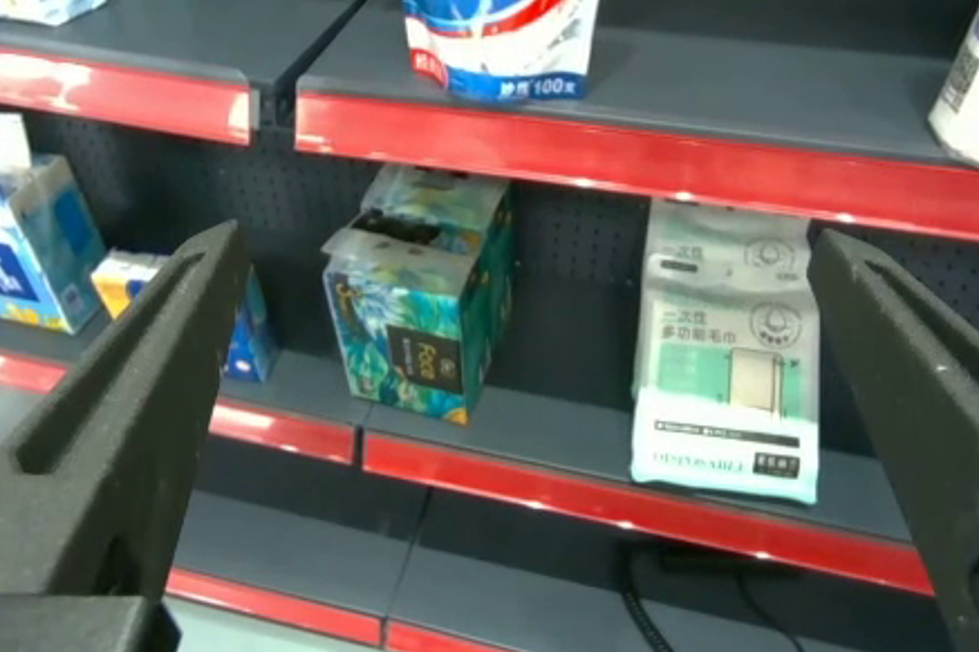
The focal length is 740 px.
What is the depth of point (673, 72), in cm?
49.6
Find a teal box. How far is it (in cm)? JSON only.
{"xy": [413, 285], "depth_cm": 62.7}
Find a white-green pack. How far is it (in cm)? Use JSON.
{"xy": [726, 355], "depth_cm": 69.9}
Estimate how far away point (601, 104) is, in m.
0.466
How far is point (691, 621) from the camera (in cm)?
92.7
